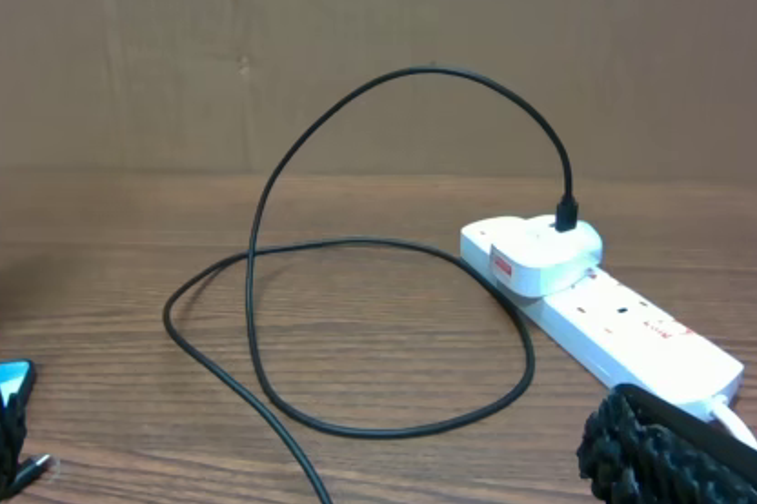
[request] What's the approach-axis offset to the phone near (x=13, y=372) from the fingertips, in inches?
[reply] 8.4
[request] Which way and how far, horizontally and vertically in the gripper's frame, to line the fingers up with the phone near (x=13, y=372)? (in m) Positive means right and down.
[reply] [-0.190, 0.180]
